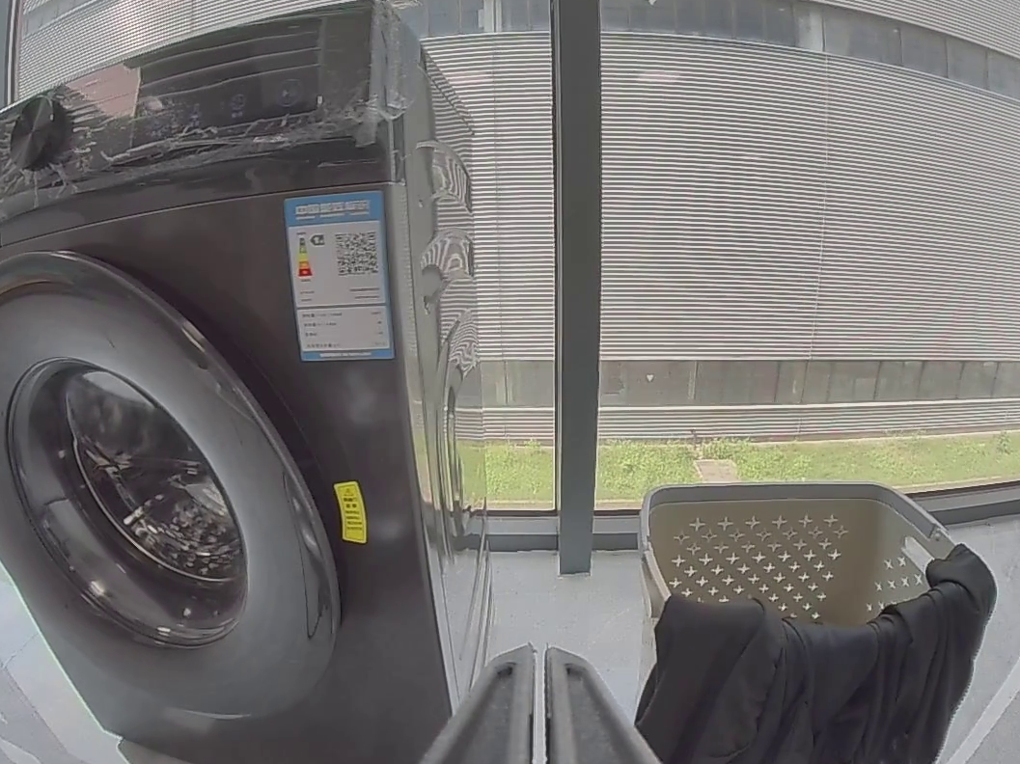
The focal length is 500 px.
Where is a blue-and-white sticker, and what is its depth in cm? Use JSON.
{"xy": [335, 234], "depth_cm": 29.5}
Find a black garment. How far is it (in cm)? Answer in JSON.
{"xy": [798, 708], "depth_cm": 37.9}
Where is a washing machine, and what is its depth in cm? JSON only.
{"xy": [193, 271], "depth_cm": 30.3}
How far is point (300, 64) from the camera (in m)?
0.26
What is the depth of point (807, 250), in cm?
91.8
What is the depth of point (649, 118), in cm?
85.0
